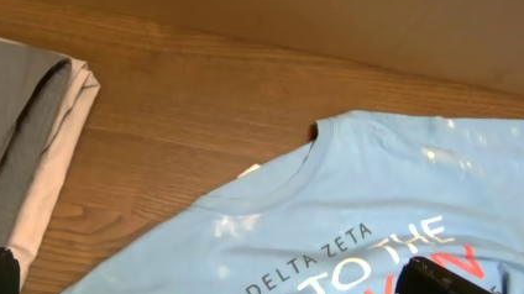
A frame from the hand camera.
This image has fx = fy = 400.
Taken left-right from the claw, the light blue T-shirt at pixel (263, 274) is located 5.1 cm right.
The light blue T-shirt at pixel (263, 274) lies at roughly 39.3 cm from the camera.
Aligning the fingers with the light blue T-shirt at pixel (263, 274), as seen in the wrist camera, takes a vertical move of 22.9 cm down.
